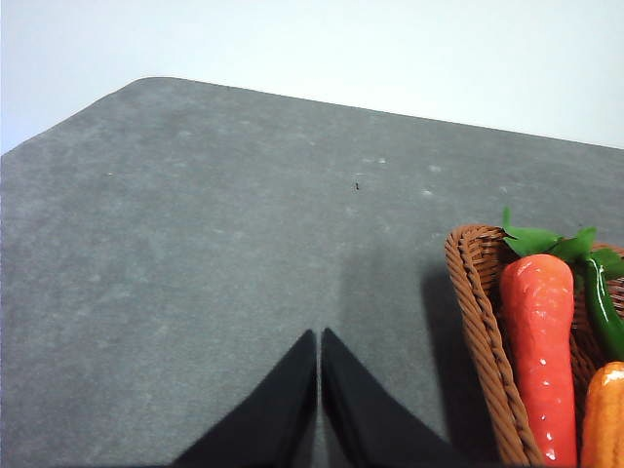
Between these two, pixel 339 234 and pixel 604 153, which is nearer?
pixel 339 234

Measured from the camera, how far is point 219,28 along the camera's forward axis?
26.80 inches

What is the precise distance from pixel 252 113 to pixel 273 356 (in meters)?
0.457

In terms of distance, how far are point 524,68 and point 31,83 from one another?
79.2 centimetres

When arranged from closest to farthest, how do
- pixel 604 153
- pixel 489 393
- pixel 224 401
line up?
pixel 489 393 → pixel 224 401 → pixel 604 153

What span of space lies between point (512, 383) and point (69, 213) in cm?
35.0

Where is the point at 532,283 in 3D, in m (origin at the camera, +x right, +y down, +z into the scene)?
(0.121, 0.029, 0.259)

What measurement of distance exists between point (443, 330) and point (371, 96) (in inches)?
19.71

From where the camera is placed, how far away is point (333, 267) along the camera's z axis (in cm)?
36.0

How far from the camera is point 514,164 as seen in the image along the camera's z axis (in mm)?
616

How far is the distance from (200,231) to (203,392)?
0.161 meters

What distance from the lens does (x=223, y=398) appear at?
24.4 centimetres

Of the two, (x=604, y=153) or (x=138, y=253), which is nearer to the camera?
(x=138, y=253)

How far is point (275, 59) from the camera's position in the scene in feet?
2.299

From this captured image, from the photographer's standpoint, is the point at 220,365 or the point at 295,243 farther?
the point at 295,243

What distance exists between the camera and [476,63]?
26.75 inches

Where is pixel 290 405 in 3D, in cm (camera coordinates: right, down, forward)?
(-0.7, 3.3, 8.5)

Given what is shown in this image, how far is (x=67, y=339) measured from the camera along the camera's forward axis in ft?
0.859

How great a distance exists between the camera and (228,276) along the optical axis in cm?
33.1

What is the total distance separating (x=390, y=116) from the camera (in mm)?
731

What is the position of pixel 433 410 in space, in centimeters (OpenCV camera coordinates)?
(6.2, 10.2, 25.6)

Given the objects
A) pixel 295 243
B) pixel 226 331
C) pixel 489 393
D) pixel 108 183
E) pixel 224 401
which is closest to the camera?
pixel 489 393

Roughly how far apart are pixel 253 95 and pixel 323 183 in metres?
0.319
